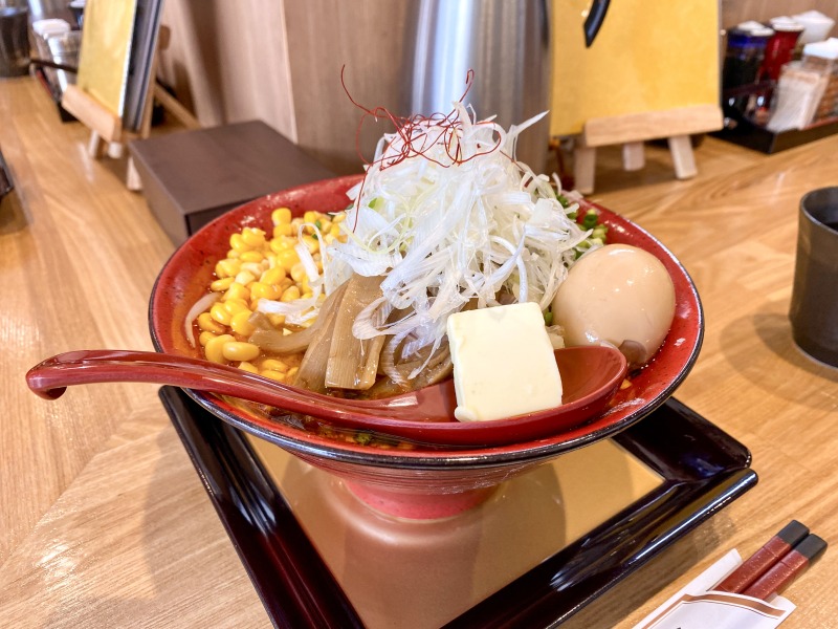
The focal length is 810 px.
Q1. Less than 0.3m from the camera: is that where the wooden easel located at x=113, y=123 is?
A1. no

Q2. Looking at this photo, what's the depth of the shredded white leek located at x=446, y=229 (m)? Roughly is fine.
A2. 0.29m

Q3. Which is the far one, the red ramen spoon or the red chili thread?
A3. the red chili thread

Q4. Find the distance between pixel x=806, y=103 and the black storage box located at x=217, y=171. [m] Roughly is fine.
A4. 0.43m

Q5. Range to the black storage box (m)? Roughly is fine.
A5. 0.47m

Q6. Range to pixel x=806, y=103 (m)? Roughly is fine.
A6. 0.60m

